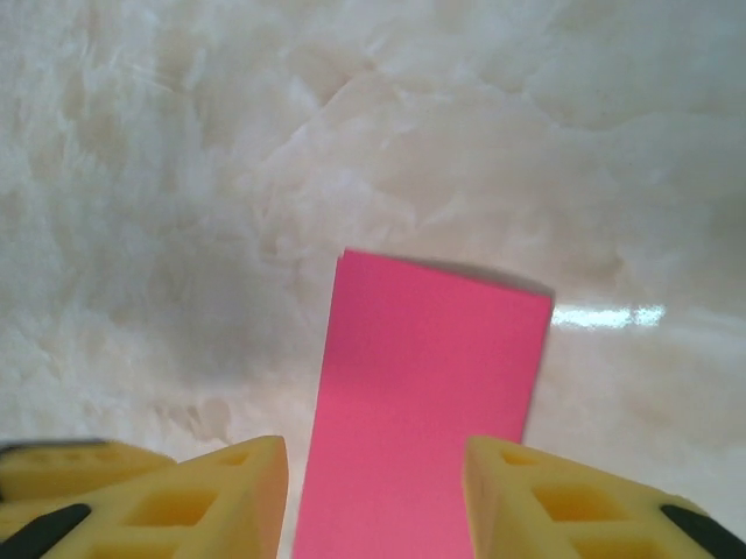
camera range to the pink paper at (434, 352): 18.1 centimetres
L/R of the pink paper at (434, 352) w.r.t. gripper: right
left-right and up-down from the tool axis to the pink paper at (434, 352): 2.4 centimetres to the right and 3.1 centimetres down
